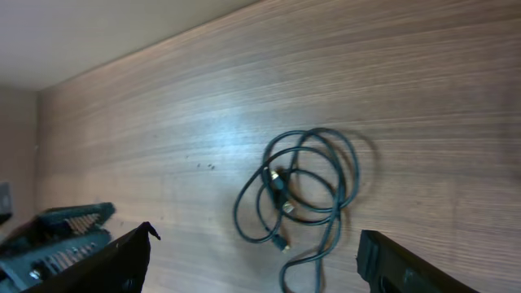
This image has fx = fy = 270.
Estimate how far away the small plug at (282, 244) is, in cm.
39.1
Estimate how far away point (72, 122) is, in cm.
73.8
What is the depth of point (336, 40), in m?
0.359
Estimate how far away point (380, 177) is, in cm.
32.6
